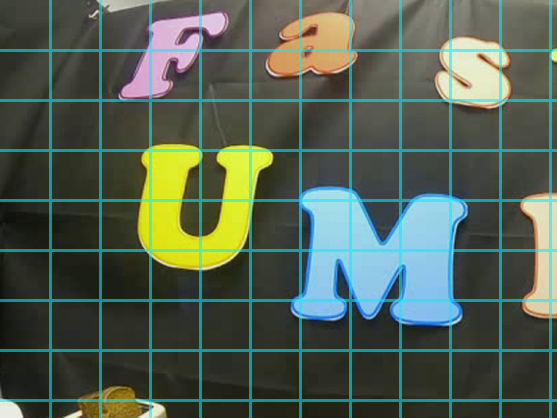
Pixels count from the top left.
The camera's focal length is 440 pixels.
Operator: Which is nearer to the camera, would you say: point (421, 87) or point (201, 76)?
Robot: point (421, 87)
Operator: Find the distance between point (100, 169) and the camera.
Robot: 46.3 inches
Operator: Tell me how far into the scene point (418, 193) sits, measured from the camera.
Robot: 37.5 inches
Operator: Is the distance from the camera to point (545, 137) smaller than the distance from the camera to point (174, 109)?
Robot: yes
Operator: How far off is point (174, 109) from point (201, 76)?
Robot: 5.2 inches
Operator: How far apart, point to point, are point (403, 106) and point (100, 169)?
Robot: 33.6 inches
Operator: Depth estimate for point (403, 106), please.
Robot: 40.5 inches
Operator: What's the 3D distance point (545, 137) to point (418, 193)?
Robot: 14.5 inches
